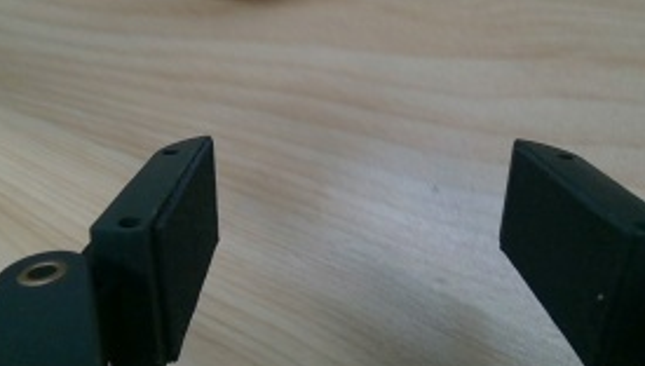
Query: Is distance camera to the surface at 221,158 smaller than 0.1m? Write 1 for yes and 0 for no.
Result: 0
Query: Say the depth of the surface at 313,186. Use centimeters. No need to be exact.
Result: 15cm.
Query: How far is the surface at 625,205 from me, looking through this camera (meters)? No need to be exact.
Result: 0.08m.
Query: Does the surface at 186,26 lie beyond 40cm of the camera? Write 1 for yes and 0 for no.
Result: 0
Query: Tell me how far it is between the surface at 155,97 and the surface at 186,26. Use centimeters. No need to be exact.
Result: 3cm.
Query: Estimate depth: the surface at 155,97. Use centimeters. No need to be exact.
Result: 17cm.
